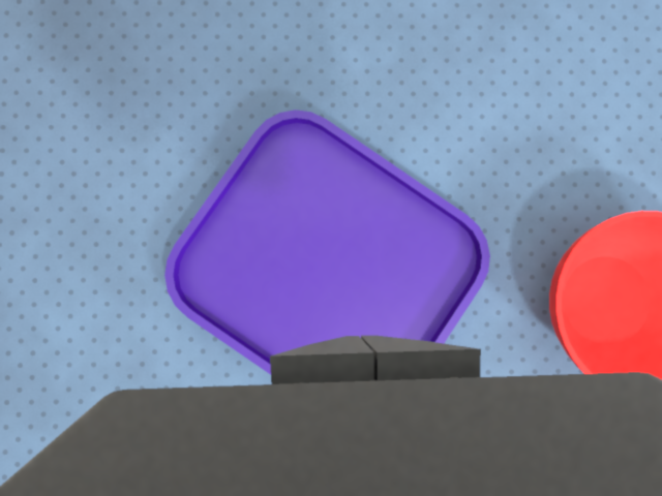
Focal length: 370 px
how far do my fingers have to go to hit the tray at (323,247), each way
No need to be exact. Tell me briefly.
Looks like 0.02 m left, 0.03 m up and 0.11 m forward.

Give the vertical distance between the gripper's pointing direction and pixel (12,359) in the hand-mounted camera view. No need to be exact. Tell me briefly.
Should be 0.04 m down.

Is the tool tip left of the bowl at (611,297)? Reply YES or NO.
YES

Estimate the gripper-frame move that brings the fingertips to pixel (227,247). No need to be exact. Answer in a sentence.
The move is 0.08 m left, 0.03 m up and 0.11 m forward.

